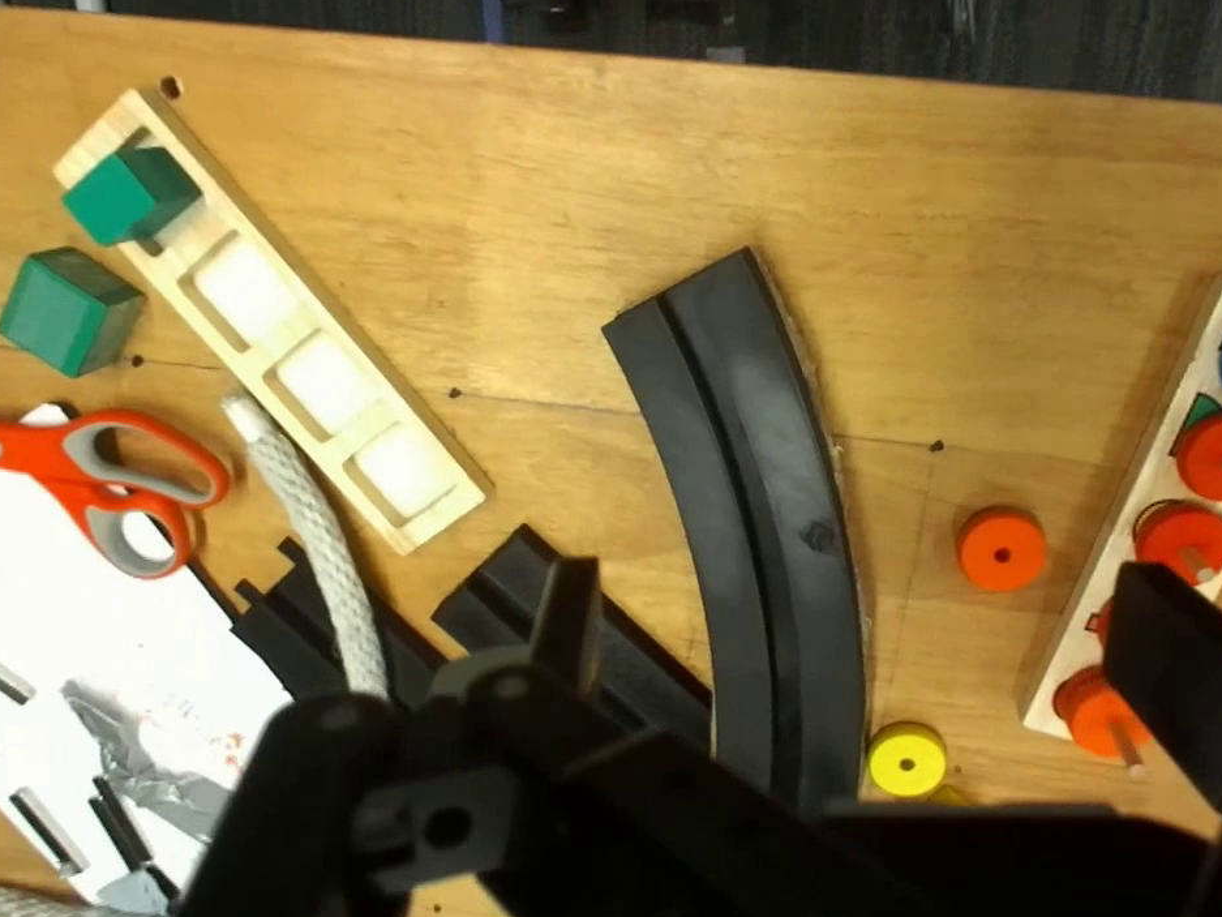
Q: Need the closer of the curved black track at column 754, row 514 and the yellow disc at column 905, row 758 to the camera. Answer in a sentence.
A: Comparing how far the curved black track at column 754, row 514 and the yellow disc at column 905, row 758 are from the camera, the nearer is the curved black track.
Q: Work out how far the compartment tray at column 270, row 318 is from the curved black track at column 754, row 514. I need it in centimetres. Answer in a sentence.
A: The distance of the compartment tray at column 270, row 318 from the curved black track at column 754, row 514 is about 22.9cm.
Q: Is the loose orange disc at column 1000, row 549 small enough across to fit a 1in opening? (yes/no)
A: No
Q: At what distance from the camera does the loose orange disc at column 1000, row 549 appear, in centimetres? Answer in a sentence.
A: Along the camera's viewing axis, the loose orange disc at column 1000, row 549 is 42.3cm out.
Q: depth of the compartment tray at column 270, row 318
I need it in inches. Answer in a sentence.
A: The compartment tray at column 270, row 318 has a depth from the camera of 16.6in.
